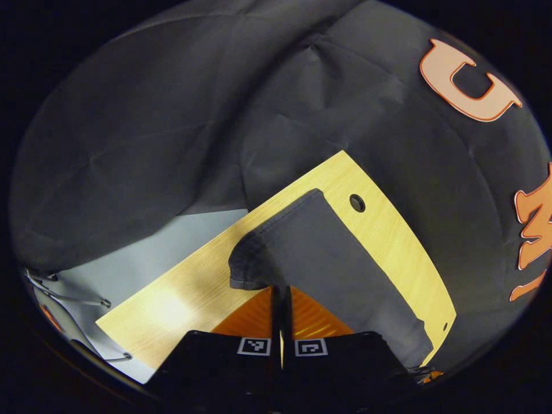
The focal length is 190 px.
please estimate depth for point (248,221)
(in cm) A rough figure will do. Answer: 31 cm
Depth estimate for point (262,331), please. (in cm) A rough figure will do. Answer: 8 cm
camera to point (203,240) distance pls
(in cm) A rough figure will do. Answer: 100 cm
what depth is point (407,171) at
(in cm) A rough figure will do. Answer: 45 cm
